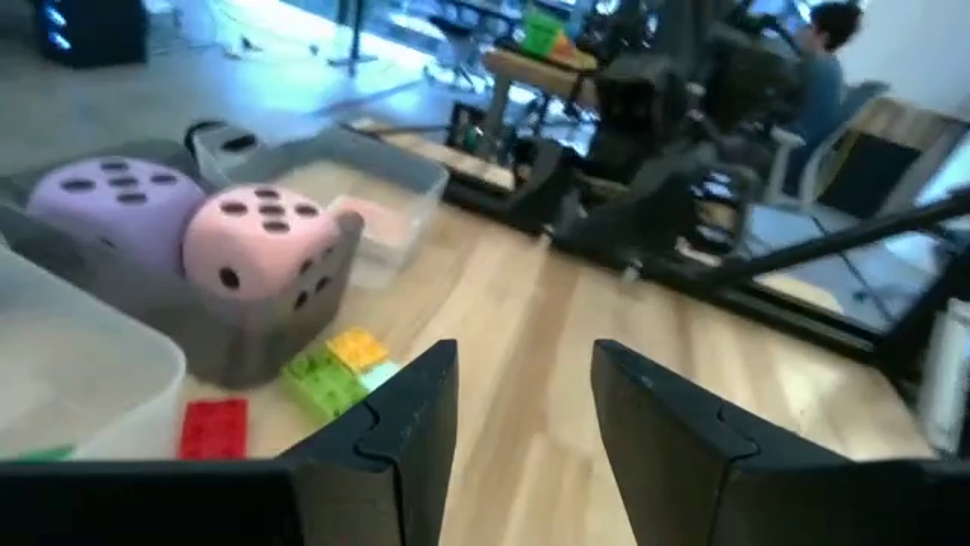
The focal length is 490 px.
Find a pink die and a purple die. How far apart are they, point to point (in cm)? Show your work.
Pink die: pixel (261, 234), depth ≈ 31.2 cm
Purple die: pixel (123, 202), depth ≈ 30.5 cm
Offset across the image ≈ 8.7 cm
Depth offset = 31.2 - 30.5 = 0.7 cm
Straight-line distance = sqrt(offset across the image^2 + depth offset^2) = sqrt(8.7^2 + 0.7^2) = 8.7 cm
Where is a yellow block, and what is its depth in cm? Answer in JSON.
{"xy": [355, 346], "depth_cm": 34.7}
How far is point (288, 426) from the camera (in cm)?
30.2
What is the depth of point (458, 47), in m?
4.419
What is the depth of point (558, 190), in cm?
36.1
